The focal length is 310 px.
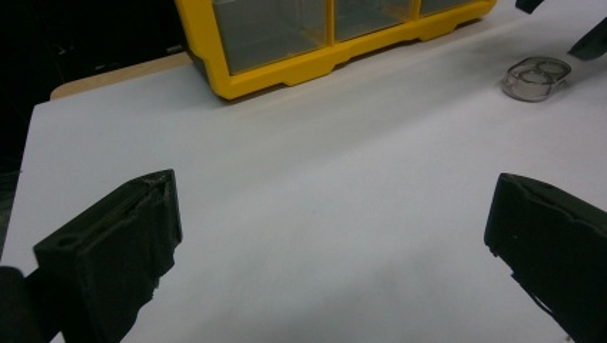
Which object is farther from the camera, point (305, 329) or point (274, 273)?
point (274, 273)

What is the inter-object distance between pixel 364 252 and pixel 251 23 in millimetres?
223

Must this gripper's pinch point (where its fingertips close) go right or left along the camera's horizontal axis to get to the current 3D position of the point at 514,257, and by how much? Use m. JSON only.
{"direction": "right", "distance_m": 0.045}

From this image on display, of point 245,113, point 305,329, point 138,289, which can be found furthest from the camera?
point 245,113

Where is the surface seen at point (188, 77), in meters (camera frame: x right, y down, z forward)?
(-0.135, -0.110, 0.362)

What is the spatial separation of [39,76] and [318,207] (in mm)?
1335

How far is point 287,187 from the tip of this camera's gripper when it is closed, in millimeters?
116

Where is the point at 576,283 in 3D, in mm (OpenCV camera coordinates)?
(57, 24, 65)

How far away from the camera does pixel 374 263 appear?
18.0cm

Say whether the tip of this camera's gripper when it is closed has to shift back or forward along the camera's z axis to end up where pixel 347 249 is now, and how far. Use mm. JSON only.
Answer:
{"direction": "forward", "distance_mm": 74}

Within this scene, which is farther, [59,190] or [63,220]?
[59,190]

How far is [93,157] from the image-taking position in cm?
26.9

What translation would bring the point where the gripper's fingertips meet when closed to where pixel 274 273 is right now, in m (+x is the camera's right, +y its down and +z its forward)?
(-0.027, 0.052, 0.067)

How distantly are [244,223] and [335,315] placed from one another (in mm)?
83

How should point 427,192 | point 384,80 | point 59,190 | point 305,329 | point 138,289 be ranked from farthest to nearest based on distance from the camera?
1. point 384,80
2. point 59,190
3. point 427,192
4. point 305,329
5. point 138,289

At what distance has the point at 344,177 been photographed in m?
0.231

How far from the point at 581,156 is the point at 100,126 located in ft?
1.359

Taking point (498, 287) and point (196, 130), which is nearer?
point (498, 287)

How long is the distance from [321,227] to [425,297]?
0.072 m

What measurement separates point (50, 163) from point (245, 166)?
175 millimetres

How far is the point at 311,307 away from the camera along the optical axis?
0.164 meters

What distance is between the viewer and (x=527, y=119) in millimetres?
264

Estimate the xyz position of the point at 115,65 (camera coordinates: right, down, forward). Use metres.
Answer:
(-0.833, -0.473, 1.363)

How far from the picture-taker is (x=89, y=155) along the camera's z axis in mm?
273

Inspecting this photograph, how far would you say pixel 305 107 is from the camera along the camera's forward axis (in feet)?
0.986

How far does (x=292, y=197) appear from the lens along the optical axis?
8.69 inches

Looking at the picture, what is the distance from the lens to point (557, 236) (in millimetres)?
68
